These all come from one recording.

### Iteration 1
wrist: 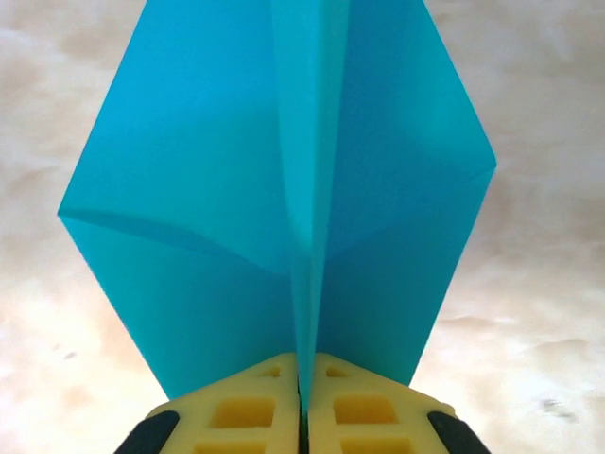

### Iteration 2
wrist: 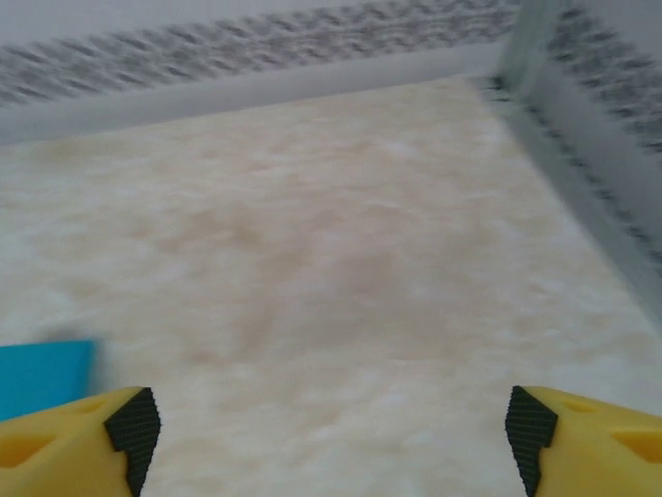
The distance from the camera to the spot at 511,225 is 42.1 cm.
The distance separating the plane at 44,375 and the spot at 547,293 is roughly 42.4 cm.
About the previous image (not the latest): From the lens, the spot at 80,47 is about 18.8 cm away.
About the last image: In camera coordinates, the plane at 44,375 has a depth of 30.4 cm.
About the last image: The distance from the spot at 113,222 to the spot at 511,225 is 42.0 cm.
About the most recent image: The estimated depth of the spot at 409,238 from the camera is 41.2 cm.
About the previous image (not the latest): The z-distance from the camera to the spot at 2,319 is 20.3 cm.
